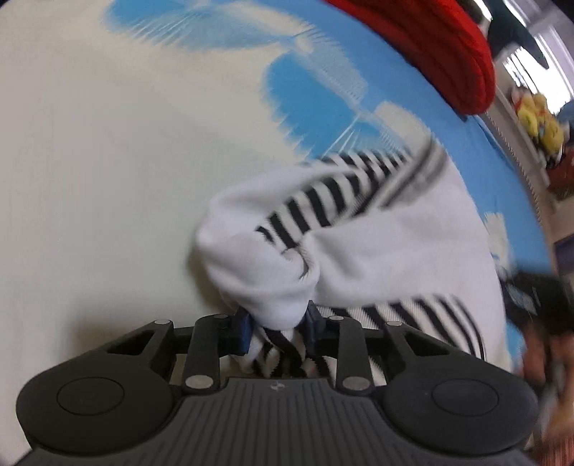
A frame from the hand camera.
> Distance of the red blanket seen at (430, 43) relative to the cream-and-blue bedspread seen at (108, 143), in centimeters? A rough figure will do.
75 cm
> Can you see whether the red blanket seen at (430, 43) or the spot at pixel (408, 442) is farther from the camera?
the red blanket seen at (430, 43)
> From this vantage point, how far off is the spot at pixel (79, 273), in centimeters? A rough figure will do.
15 cm
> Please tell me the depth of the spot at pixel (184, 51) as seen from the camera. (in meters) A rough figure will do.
0.25 m
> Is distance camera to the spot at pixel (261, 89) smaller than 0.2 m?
no
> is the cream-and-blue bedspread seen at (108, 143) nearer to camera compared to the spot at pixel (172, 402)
no
